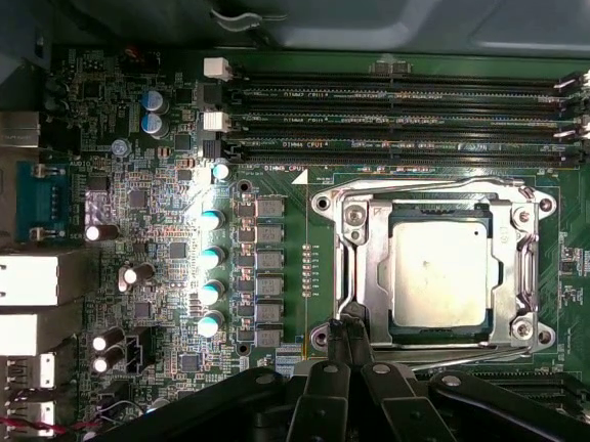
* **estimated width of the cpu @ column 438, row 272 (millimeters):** 39
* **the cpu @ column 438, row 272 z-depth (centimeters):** 16.4
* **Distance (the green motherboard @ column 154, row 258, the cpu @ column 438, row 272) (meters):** 0.117
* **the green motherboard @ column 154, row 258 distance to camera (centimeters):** 16.7
